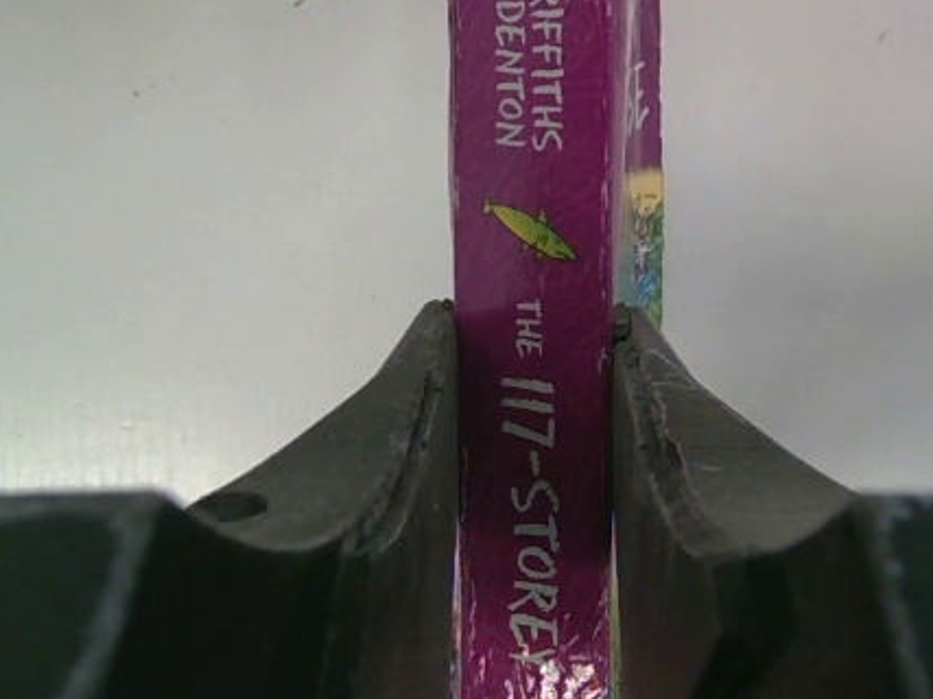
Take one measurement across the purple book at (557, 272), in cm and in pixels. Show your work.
True size ≈ 2.3 cm
Edges: (452, 269), (616, 274)
Apparent size = √((616 - 452)² + (274 - 269)²) = 164 px
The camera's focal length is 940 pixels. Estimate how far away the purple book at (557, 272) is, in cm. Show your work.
Depth = focal length · true size / apparent size = 940 · 2.3 / 164 = 13.2 cm
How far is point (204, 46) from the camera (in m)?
0.36
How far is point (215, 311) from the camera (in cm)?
37.2
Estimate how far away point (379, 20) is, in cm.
38.3
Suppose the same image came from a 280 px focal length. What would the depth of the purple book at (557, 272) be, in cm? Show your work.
Depth = focal length · true size / apparent size = 280 · 2.3 / 164 = 3.9 cm
